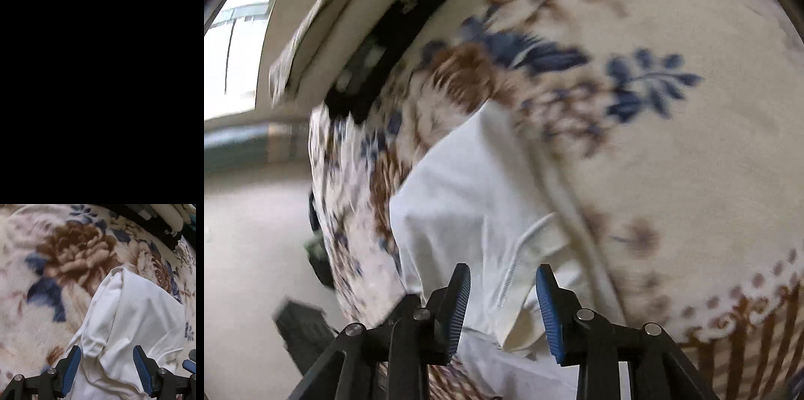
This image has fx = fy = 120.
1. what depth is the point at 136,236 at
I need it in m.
0.252 m.
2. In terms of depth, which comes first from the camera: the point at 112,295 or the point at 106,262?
The point at 112,295.
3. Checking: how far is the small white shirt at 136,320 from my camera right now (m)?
0.146 m.
